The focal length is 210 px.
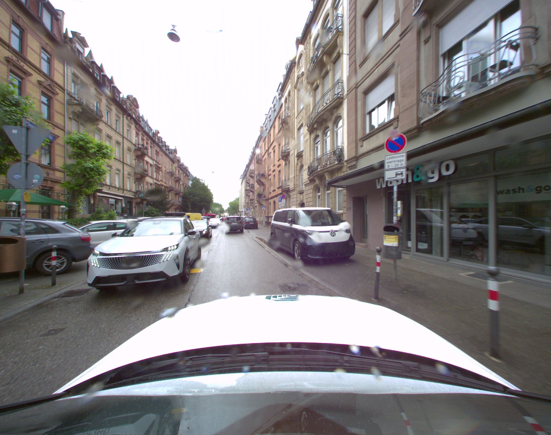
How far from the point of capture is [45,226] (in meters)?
6.01

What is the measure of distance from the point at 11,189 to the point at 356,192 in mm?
19282

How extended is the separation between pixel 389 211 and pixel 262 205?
27.6 m

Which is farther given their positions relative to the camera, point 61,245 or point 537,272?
point 61,245

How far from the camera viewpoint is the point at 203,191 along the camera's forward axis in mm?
62801

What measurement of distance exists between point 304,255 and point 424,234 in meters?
4.63

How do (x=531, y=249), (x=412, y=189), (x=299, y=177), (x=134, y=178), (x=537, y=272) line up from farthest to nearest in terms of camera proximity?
(x=134, y=178)
(x=299, y=177)
(x=412, y=189)
(x=537, y=272)
(x=531, y=249)

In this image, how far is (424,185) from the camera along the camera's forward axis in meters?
6.32

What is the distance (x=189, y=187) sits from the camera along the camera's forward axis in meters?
63.6

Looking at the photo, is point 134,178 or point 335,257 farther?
point 134,178

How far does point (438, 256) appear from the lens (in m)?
5.94

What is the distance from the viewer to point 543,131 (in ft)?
12.5

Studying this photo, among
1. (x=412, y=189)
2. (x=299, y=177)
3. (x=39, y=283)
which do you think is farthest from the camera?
(x=299, y=177)

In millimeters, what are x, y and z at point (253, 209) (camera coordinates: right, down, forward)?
(-5426, -2008, 50653)

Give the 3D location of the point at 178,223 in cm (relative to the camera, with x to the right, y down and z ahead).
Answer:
(-305, 18, 657)

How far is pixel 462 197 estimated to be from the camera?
864cm

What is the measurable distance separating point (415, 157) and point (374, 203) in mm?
3336

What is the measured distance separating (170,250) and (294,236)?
3938mm

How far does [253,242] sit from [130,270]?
8.69m

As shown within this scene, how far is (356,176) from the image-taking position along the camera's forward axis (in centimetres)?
807

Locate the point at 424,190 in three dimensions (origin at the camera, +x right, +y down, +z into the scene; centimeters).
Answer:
(466, -83, 639)

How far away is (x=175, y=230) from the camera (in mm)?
6671

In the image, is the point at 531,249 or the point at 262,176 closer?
the point at 531,249
